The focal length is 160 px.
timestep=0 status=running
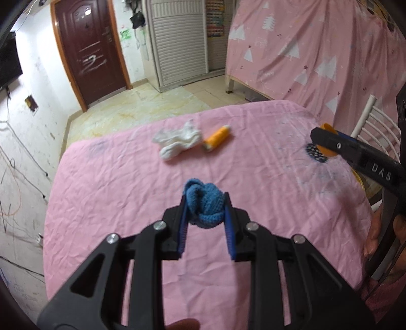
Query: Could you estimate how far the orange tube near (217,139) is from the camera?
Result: It's about 23.9 cm away.
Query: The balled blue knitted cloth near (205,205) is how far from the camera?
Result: I'd say 10.3 cm.
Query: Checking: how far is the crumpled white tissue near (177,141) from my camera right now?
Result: 22.6 cm.
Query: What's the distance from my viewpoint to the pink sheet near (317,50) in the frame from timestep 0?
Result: 74.4 cm or so.
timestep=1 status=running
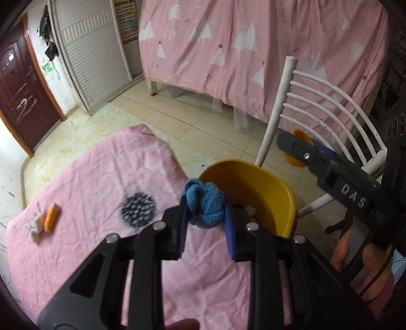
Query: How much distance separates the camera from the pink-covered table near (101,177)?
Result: I'd estimate 21.4 cm.
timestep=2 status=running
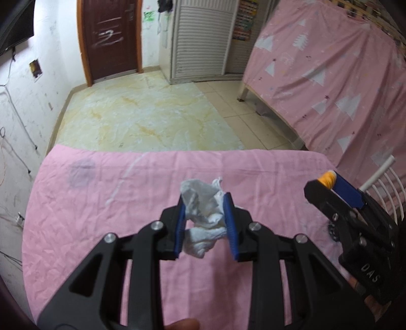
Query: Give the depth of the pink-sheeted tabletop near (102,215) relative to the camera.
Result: Around 15.0 cm.
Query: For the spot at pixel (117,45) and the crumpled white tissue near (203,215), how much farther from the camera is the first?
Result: It's 134.1 cm deeper.
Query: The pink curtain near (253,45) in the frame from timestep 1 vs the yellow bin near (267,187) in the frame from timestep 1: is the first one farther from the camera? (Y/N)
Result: Y
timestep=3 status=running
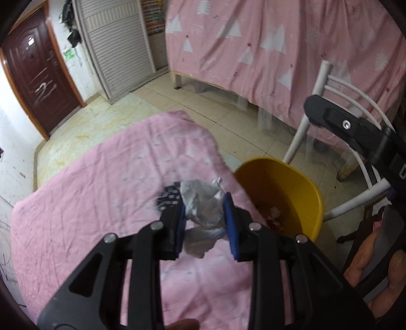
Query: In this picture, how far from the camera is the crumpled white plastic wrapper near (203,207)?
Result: About 10.0 cm from the camera.
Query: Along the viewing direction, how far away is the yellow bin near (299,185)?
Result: The camera is 32.3 cm from the yellow bin near (299,185).
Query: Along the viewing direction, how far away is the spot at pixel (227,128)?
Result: Around 129.3 cm.
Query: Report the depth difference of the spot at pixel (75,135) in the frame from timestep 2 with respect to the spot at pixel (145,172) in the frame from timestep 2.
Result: Roughly 92.9 cm farther from the camera.
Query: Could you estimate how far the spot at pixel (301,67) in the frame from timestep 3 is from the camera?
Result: Somewhere near 72.2 cm.
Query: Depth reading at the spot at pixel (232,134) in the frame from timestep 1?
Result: Approximately 129.0 cm.
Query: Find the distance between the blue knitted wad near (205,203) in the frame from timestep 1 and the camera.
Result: Estimated at 10.3 cm.
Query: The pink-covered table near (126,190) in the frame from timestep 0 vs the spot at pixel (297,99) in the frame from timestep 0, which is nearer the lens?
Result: Pretty sure it's the pink-covered table near (126,190) in the frame from timestep 0.
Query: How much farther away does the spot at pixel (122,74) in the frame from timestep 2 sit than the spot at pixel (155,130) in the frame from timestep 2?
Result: The spot at pixel (122,74) in the frame from timestep 2 is farther by 56.3 cm.
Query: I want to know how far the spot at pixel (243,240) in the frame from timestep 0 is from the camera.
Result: Maybe 7.1 cm.
